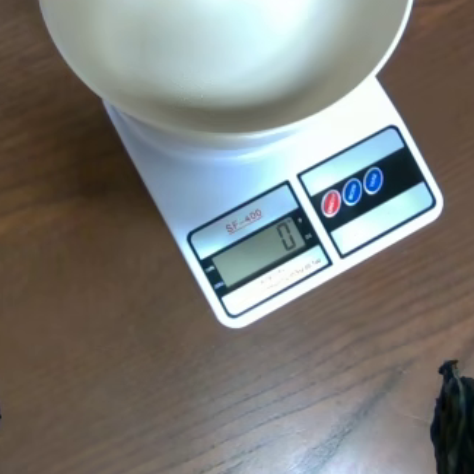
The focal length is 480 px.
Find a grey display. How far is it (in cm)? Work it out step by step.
Pixel: (277, 241)
Edges: (220, 272), (298, 230)
Span in pixels = √((298 − 220)² + (272 − 230)²) = 89 px
Actual span ≈ 5.1 cm
Distance from the camera = focal length × actual span ÷ span in pixels = 480 × 5.1 ÷ 89 = 27.5 cm
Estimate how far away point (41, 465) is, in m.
0.270
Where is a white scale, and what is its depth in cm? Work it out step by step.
Pixel: (283, 210)
Edges: (167, 222), (390, 102)
Span in pixels = √((390 − 167)² + (222 − 102)²) = 253 px
Actual span ≈ 15.1 cm
Distance from the camera = focal length × actual span ÷ span in pixels = 480 × 15.1 ÷ 253 = 28.6 cm
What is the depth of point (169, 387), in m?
0.277
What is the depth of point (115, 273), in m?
0.287
